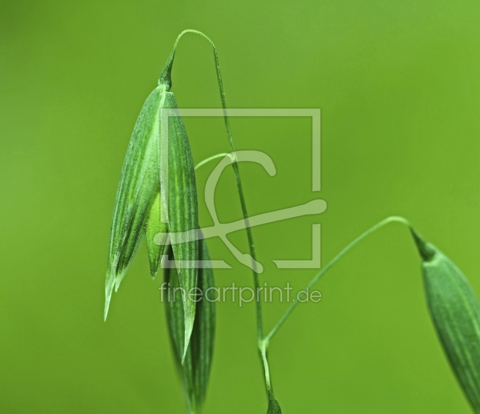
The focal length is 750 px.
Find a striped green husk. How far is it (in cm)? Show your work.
Location: (182, 203)
Edge pixels: (170, 92), (186, 349)
Apparent size = √((186 - 170)² + (349 - 92)²) = 257 px
Real size ≈ 2.1 cm
Distance from the camera = focal length · real size / apparent size = 750 · 2.1 / 257 = 6.1 cm
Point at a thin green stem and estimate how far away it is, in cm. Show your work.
Location: (332, 265)
Edge pixels: (264, 339), (398, 216)
Apparent size = √((398 - 264)² + (339 - 216)²) = 182 px
Real size ≈ 1.5 cm
Distance from the camera = focal length · real size / apparent size = 750 · 1.5 / 182 = 6.2 cm
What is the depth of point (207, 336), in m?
0.068
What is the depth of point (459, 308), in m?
0.060
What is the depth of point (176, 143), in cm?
6.1
